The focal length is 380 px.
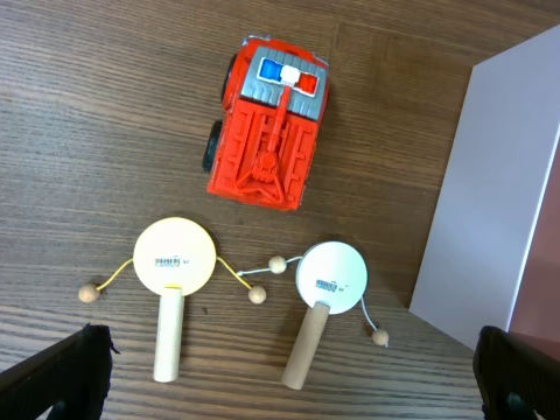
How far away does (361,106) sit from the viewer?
0.873ft

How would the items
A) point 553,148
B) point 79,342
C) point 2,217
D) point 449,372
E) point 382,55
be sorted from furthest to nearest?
point 449,372, point 382,55, point 2,217, point 553,148, point 79,342

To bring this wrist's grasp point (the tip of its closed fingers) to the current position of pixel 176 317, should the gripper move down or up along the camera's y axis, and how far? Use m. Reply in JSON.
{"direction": "down", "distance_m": 0.033}

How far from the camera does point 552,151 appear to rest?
18.5 cm

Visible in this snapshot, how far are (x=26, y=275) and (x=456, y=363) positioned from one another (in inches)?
12.10

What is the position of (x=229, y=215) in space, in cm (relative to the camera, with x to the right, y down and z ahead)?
(-3.3, 0.3, 25.4)

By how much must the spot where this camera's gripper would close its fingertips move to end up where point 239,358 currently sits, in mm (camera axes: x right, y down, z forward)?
(-30, 68, 164)

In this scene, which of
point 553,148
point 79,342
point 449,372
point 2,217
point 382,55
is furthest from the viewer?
point 449,372

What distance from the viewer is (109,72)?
238 mm

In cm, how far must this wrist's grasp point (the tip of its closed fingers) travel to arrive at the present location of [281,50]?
15.0

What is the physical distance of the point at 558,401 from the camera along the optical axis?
0.211 ft

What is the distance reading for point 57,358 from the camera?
0.252 feet

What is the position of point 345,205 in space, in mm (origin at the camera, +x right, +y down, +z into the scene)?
(47, -3, 267)

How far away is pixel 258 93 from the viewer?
186 millimetres

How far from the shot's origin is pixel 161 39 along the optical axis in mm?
242

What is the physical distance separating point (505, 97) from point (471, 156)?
0.042 m

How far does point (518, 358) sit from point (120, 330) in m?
0.233

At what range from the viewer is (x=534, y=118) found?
20.2 centimetres

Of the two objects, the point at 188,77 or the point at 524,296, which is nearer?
the point at 188,77

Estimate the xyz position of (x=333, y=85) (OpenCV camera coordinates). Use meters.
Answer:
(0.037, -0.086, 0.262)

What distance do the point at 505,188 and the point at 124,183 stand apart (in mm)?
229

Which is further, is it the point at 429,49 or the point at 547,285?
the point at 547,285

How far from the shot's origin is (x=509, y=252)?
19.6 centimetres

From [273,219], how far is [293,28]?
13.0 cm

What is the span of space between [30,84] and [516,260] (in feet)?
0.959

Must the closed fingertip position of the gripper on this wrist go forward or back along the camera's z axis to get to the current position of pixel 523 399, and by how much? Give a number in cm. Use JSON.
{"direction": "back", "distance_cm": 2.0}
